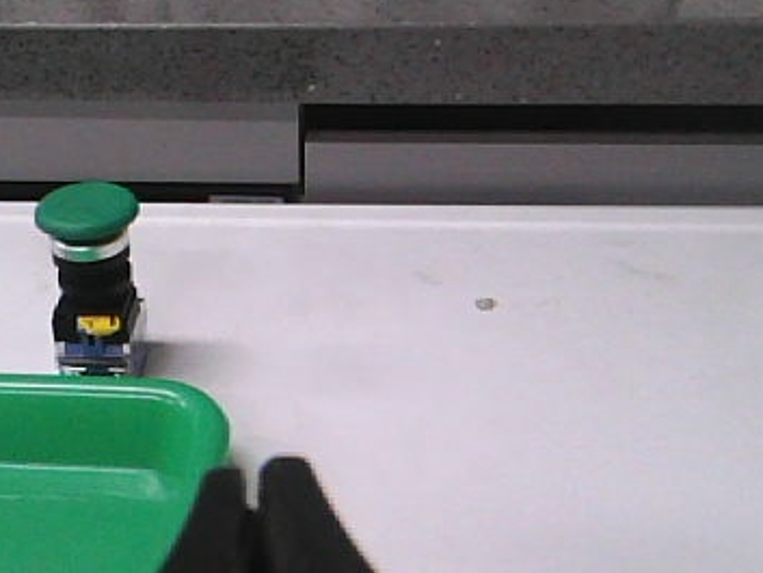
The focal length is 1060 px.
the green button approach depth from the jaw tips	27.0 cm
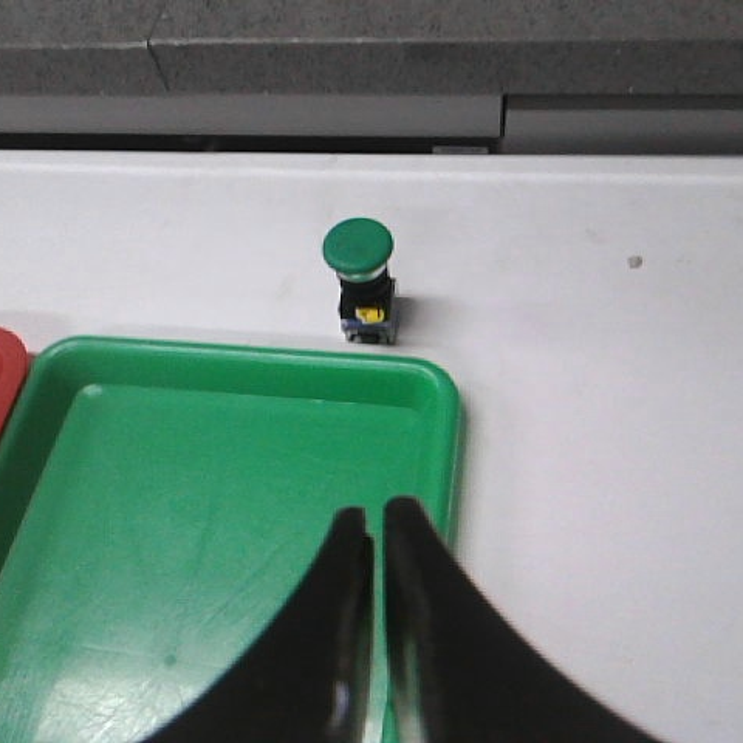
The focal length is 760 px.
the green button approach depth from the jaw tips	30.0 cm
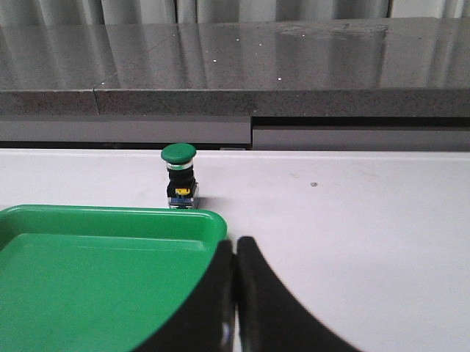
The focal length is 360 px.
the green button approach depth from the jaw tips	26.9 cm
